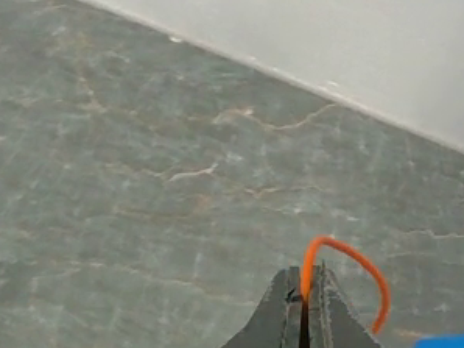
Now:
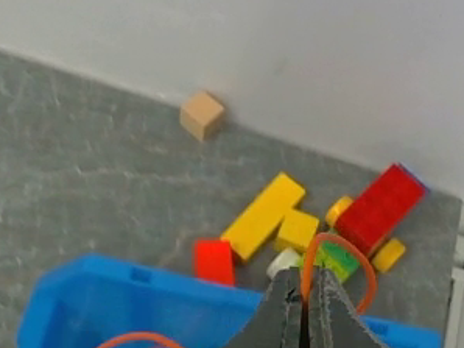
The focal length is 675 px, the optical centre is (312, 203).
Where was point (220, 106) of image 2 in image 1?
out of view
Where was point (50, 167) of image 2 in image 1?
[405, 227]
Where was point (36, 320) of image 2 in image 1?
out of view
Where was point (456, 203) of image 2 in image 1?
out of view
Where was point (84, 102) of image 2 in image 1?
[436, 166]
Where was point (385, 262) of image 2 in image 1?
out of view
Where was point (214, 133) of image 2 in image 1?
out of view
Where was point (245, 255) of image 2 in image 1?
out of view
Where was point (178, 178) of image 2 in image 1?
out of view
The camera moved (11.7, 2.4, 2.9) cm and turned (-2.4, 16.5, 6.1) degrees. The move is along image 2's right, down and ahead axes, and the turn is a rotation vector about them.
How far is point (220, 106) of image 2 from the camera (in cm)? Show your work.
In image 1: out of view, so can't triangulate
Depth by eye ≈ 52.7 cm
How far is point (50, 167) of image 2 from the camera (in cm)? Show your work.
In image 1: (405, 227)
Lens distortion: small
Without the rotation = (405, 227) rotated by (2.4, -16.5, -6.1) degrees = (210, 199)
Disparity in x = 210 − 50 = 160 px
Pixels from centre = 210 − 312 = -102 px
Depth = (focal length × move right − pixels from centre × move ahead) / disparity = (675 × 11.7 − (-102) × 2.9) / 160 = (7897.5 − (-295.8)) / 160 = 8193.3 / 160 = 51.2 cm
